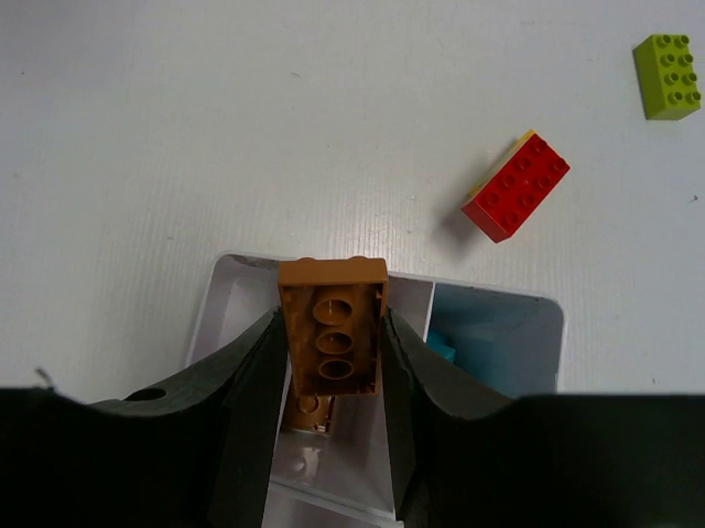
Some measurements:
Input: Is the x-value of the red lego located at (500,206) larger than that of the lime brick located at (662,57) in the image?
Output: no
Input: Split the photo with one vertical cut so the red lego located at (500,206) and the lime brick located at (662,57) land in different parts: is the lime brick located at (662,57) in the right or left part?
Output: right
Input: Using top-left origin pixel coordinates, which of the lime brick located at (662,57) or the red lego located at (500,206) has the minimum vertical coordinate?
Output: the lime brick
